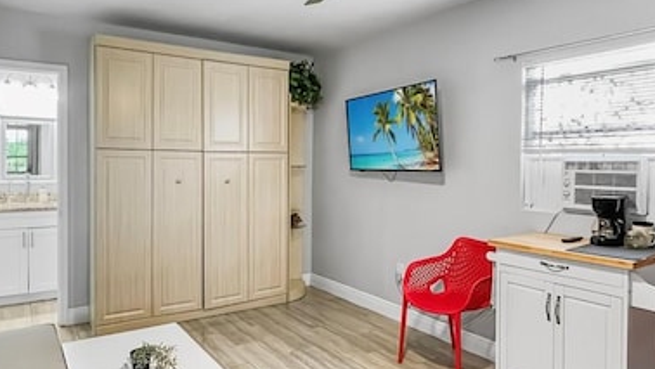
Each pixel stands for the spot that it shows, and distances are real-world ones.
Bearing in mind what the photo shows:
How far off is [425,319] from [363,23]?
2.45 meters

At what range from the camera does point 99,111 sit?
351 cm

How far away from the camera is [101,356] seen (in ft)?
7.24

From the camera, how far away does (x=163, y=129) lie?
12.5ft

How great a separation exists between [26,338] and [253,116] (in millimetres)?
2575

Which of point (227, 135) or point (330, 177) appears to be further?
point (330, 177)

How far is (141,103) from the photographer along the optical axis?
370cm

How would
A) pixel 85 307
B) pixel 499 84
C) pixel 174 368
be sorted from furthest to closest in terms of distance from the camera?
pixel 85 307 → pixel 499 84 → pixel 174 368

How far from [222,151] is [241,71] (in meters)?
0.73

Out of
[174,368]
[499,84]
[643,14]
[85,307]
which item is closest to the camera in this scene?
[174,368]

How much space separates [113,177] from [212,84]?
1128mm

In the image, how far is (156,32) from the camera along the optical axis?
4.11 meters

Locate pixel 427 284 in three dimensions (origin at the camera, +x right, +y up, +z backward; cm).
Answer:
(68, -70, -340)

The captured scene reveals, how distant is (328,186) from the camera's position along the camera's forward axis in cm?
495

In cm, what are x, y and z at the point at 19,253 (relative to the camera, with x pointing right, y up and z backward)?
(-287, -64, -431)

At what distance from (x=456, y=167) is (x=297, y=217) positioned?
184cm

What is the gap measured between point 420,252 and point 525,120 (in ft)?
4.37

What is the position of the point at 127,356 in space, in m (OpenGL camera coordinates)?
(-0.94, -0.80, -2.21)

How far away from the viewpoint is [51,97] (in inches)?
193

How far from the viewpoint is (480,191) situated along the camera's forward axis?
11.3 feet

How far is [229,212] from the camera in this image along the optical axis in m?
4.21

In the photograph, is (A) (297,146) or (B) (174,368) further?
(A) (297,146)
